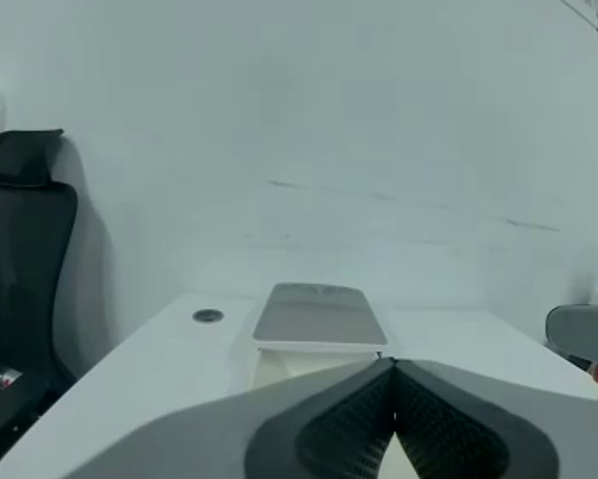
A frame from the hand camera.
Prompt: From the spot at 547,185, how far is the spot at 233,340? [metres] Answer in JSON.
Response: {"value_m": 1.049}

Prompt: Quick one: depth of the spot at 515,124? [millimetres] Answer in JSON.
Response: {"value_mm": 579}

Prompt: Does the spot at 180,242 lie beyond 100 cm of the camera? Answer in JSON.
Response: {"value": false}

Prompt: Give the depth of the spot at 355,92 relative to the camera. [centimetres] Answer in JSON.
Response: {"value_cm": 61.3}

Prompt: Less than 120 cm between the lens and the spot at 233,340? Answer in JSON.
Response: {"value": true}

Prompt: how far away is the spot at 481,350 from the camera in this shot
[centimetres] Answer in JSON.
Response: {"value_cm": 43.1}

